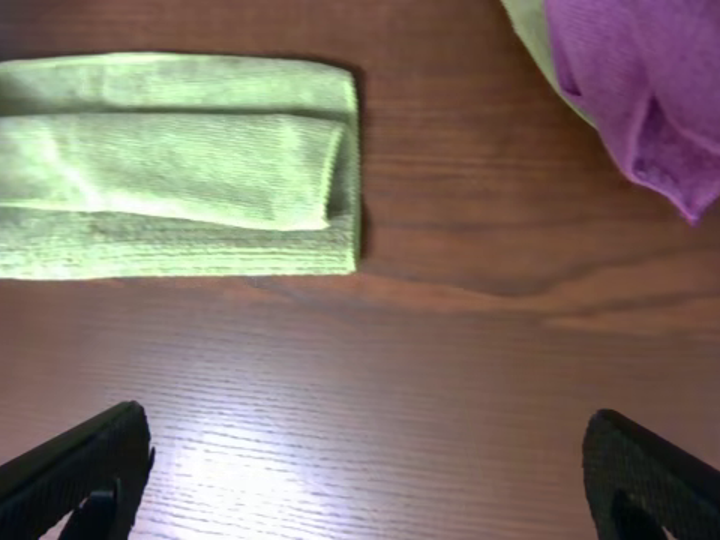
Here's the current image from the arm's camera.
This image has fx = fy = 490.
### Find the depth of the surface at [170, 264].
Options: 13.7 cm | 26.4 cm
26.4 cm

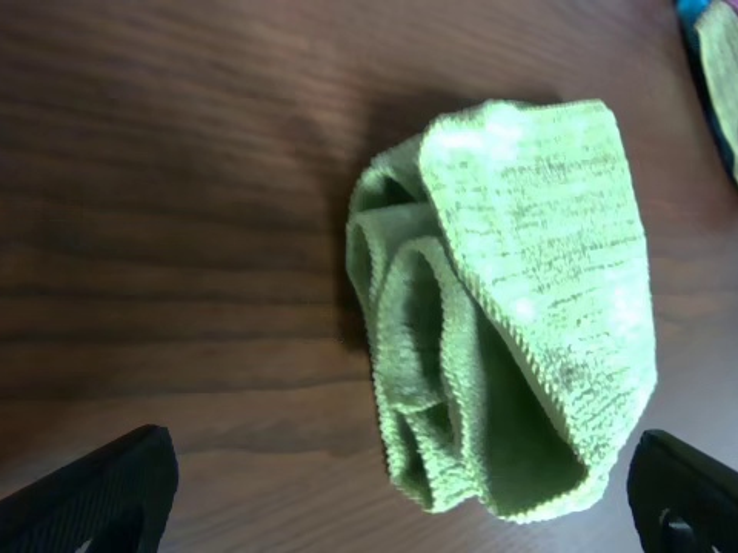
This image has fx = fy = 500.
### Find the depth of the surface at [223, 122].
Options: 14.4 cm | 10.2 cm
14.4 cm

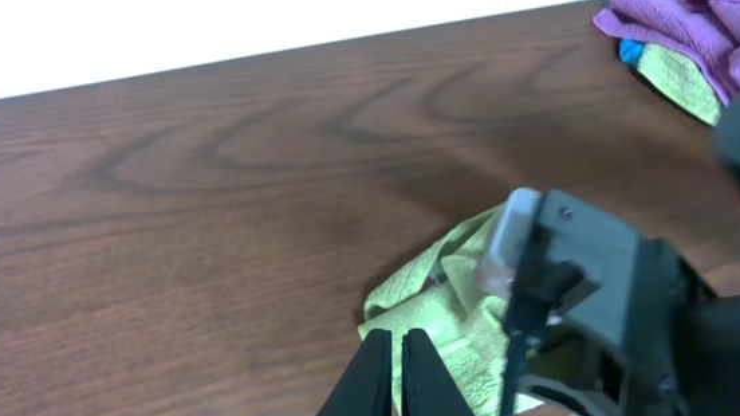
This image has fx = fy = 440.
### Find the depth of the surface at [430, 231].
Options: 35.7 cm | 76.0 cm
35.7 cm

